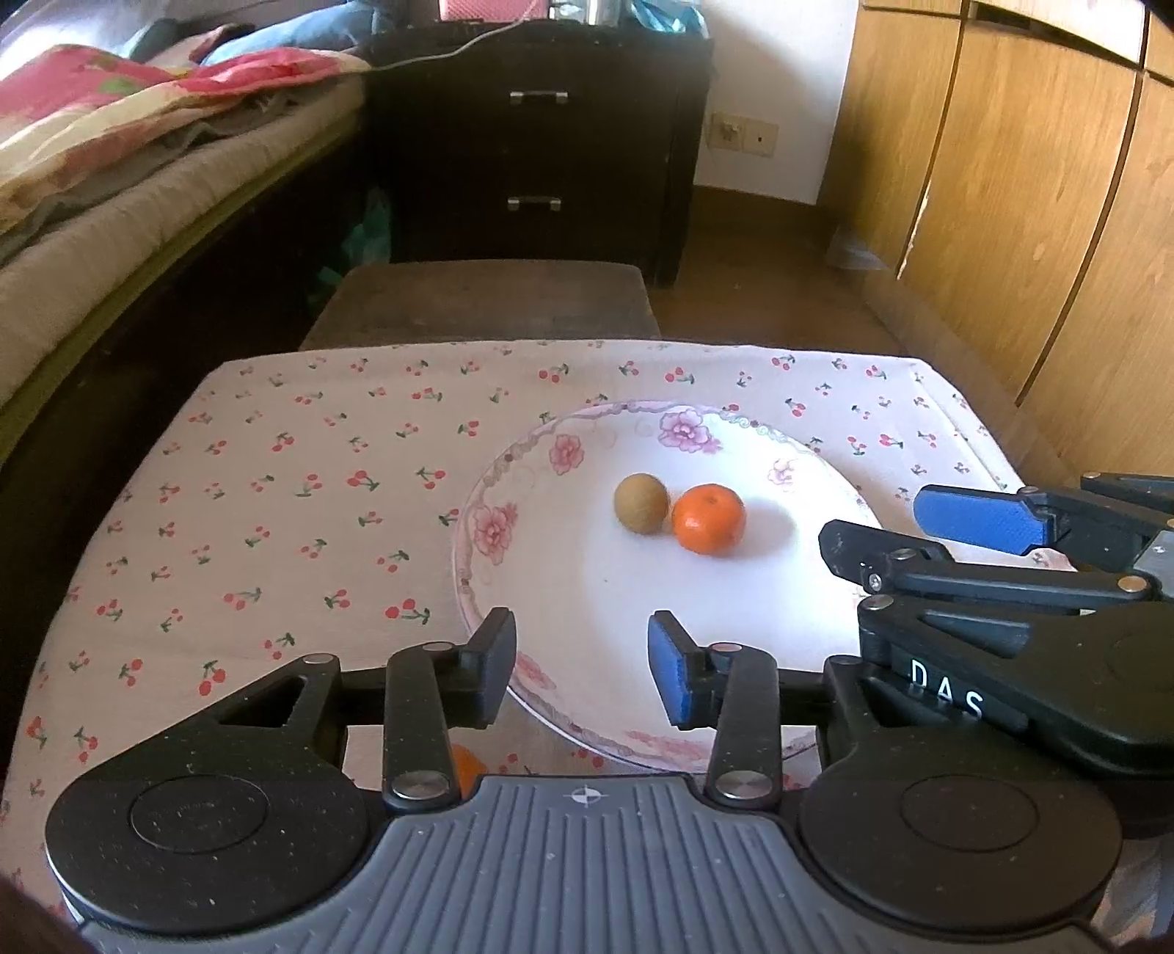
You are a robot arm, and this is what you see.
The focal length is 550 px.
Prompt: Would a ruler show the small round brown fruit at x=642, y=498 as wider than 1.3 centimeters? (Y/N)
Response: Y

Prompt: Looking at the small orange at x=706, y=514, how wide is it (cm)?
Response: 3.2 centimeters

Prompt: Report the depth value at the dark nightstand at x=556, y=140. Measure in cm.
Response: 77.3 centimeters

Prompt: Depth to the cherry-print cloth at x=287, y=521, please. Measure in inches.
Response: 9.7 inches

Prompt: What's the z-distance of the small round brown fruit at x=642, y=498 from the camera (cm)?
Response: 23.9 centimeters

